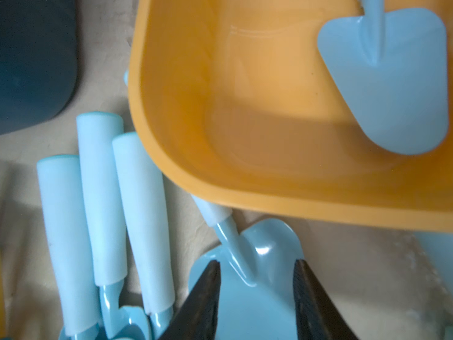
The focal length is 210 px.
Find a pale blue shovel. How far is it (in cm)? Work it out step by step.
Location: (382, 51)
Edges: (327, 67), (446, 65)
Span in pixels = √((446 − 327)² + (67 − 65)²) = 119 px
Physical span ≈ 6.6 cm
Depth = focal length × physical span / span in pixels = 210 × 6.6 / 119 = 11.6 cm
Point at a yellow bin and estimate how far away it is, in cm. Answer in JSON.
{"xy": [248, 128], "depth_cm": 13.9}
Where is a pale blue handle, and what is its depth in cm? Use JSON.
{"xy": [59, 169], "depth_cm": 13.1}
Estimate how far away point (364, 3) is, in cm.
13.1
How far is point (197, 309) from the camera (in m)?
0.067
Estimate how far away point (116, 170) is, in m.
0.132
